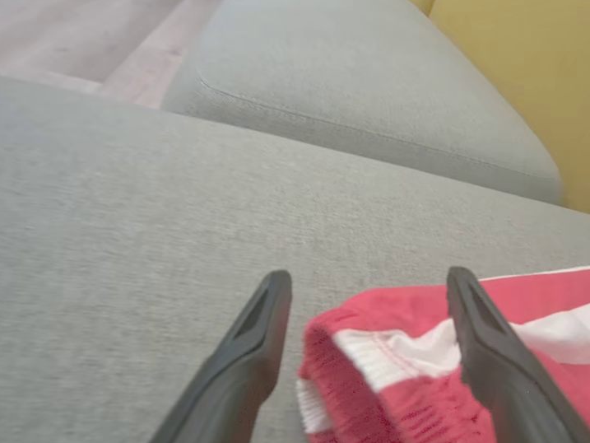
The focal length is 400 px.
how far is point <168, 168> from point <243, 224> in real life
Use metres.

0.067m

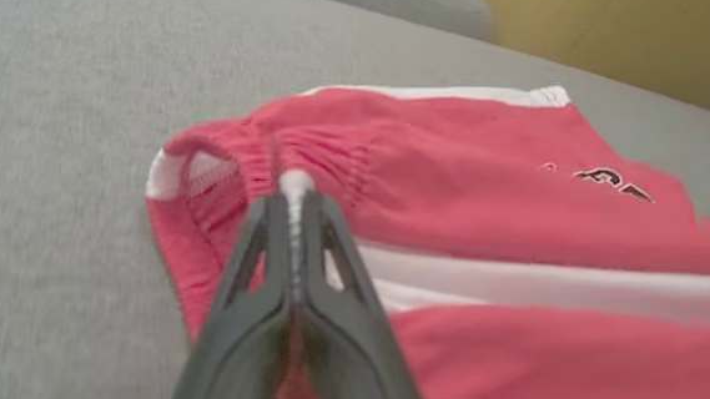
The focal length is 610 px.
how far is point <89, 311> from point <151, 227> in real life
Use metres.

0.039m

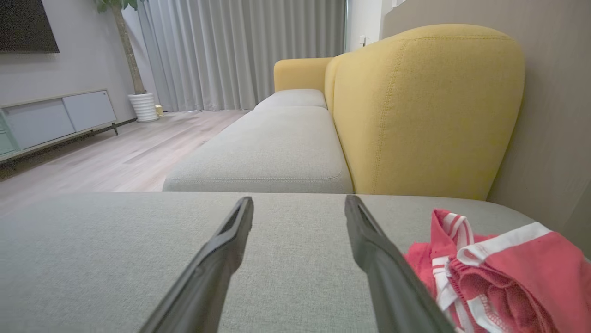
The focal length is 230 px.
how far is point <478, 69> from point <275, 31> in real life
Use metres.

3.539m

